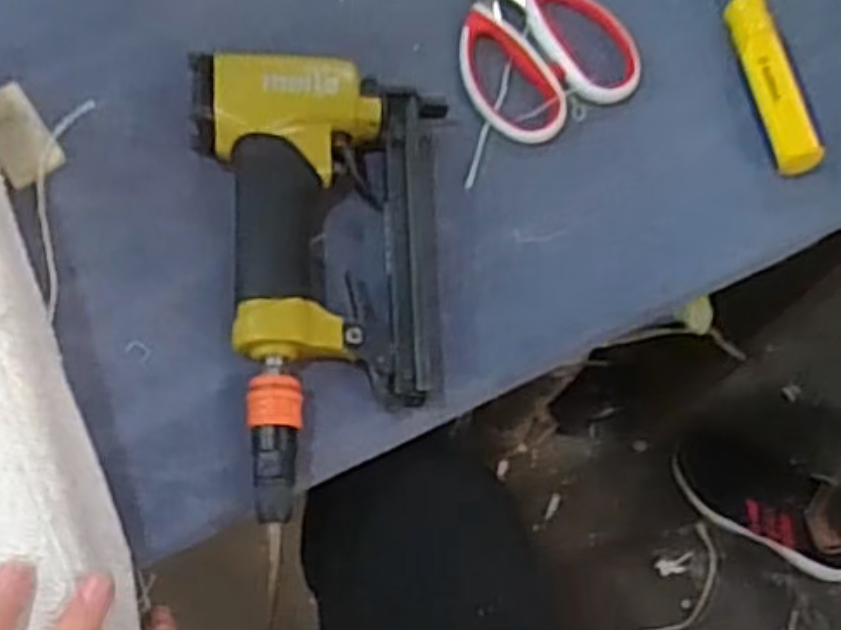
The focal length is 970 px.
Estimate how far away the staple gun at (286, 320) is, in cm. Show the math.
Edge pixels: (280, 54), (280, 524)
Actual span ≈ 25.6 cm
Apparent span = 524 - 54 = 470 px
Distance from the camera = focal length * actual span / apparent span = 970 * 25.6 / 470 = 52.8 cm
